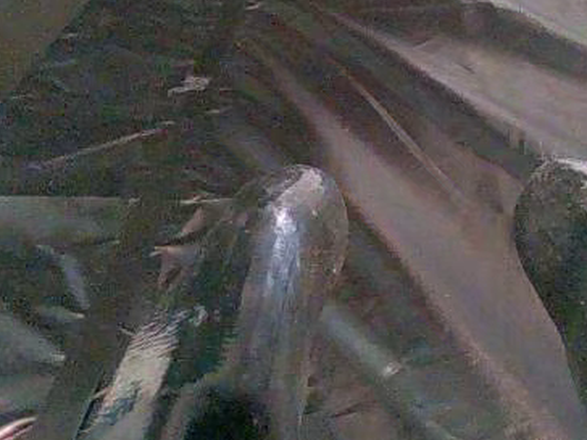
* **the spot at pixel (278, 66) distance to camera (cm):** 39.3
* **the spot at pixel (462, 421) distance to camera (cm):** 22.1
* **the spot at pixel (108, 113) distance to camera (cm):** 37.3
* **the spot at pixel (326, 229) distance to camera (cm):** 9.4
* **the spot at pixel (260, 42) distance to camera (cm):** 41.5
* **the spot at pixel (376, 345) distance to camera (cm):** 24.6
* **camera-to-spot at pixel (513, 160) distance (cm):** 31.3
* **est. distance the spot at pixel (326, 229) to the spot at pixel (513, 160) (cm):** 24.4
